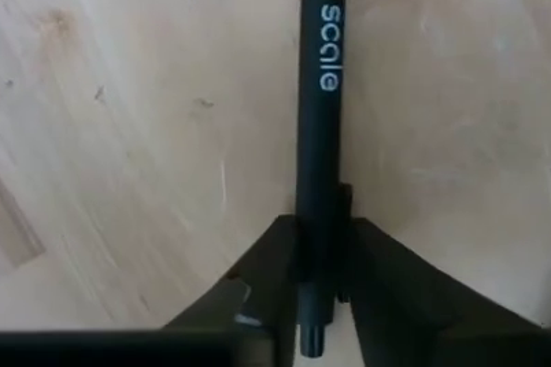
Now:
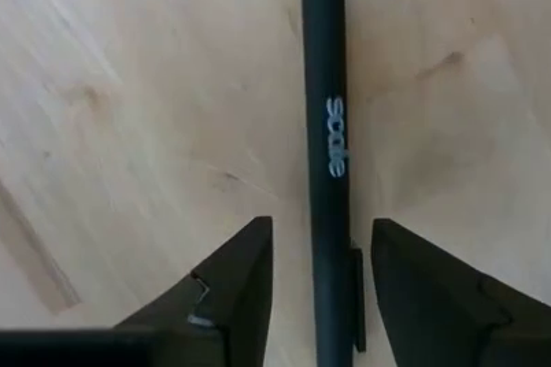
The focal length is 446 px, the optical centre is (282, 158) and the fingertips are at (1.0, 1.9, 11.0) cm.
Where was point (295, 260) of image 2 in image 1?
[276, 193]
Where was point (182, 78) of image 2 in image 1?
out of view
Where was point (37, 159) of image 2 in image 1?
out of view
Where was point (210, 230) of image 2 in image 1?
[185, 166]
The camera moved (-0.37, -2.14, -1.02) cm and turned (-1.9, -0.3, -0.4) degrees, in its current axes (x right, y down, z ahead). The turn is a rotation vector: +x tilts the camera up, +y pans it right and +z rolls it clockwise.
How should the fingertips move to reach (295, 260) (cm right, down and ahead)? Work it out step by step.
Same point in image 1: (276, 193)
Lens distortion: small
With the camera's turn undone = (276, 193) rotated by (1.9, 0.3, 0.4) degrees = (278, 178)
Shift in y = 178 - 260 = -82 px
Pixels from centre = 178 - 158 = 20 px
Depth = (focal length * move down - pixels from centre * move ahead) / shift = (446 * (-2.14) - 20 * (-1.02)) / (-82) = (-954.44 - (-20.4)) / (-82) = -934.04 / (-82) = 11.4 cm
Right of the camera = (x - centre x) * depth / focal length = (295 - 282) * 11.4 / 446 = 0.3 cm
Down from the camera = (y - centre y) * depth / focal length = (260 - 158) * 11.4 / 446 = 2.6 cm
Offset = (right, down, depth) - fingertips = (0.3, 2.6, 11.4) - (1.0, 1.9, 11.0) = (-0.7, 0.7, 0.4) cm
Would the fingertips close on that exact spot? yes
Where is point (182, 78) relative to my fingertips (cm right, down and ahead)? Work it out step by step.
Same point in image 1: out of view, so can't triangulate
Depth: about 11.2 cm
Right of the camera = (x - centre x) * depth / focal length = (182 - 282) * 11.2 / 446 = -2.5 cm
Down from the camera = (y - centre y) * depth / focal length = (78 - 158) * 11.2 / 446 = -2.0 cm
Offset = (right, down, depth) - fingertips = (-2.5, -2.0, 11.2) - (1.0, 1.9, 11.0) = (-3.5, -3.9, 0.2) cm
Would the fingertips close on that exact spot? no
